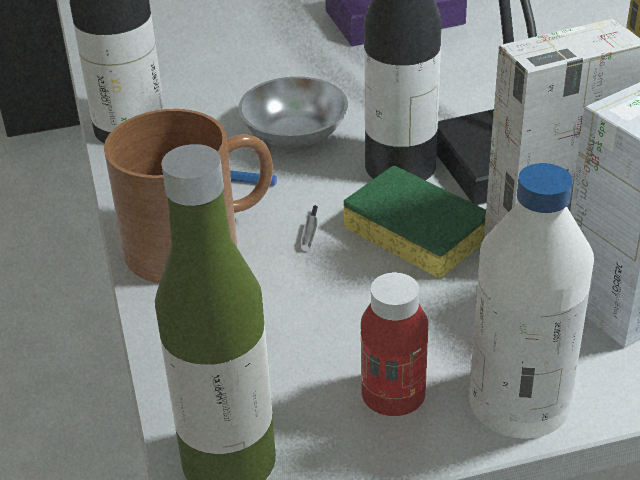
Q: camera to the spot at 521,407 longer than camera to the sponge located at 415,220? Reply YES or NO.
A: NO
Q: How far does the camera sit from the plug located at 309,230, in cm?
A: 88.2 centimeters
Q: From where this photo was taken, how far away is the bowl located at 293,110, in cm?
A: 102.2 centimeters
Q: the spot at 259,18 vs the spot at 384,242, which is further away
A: the spot at 259,18
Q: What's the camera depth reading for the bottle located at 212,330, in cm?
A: 60.9 centimeters
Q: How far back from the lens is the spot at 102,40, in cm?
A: 92.9 centimeters
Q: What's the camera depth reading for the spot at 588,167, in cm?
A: 74.3 centimeters
